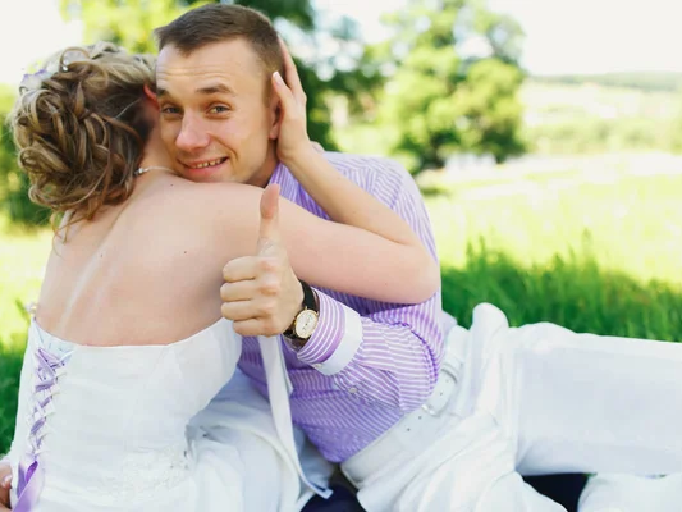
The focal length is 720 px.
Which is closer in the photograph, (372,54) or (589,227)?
(589,227)

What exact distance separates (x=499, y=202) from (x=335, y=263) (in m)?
6.21

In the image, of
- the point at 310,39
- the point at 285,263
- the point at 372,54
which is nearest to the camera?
the point at 285,263

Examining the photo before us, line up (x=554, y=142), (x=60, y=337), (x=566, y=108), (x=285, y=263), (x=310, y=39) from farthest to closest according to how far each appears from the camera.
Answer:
1. (x=566, y=108)
2. (x=554, y=142)
3. (x=310, y=39)
4. (x=60, y=337)
5. (x=285, y=263)

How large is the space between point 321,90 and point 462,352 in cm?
1306

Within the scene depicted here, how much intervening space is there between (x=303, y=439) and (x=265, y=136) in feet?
3.43

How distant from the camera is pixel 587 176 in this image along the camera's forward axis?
12231 millimetres

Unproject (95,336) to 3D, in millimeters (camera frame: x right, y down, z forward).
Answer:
(-645, 210, 1896)

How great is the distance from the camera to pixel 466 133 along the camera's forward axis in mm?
32110

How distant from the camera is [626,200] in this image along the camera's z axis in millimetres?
6282

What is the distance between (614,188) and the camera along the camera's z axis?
7625 mm

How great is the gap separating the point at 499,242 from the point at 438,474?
9.76 ft

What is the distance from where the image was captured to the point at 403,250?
2.01m

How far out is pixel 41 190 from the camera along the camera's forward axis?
218 centimetres

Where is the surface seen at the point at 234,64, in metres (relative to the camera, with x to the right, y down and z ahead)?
(-0.31, -0.56, 2.12)

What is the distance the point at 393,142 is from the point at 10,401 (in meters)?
28.4

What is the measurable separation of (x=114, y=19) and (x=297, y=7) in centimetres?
354

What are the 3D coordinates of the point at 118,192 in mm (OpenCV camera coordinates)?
(-630, -179, 2043)

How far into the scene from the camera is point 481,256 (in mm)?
4365

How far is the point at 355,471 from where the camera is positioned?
7.64 feet

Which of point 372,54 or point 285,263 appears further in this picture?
point 372,54

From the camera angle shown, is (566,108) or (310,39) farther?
(566,108)

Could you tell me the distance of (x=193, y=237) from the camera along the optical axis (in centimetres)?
186
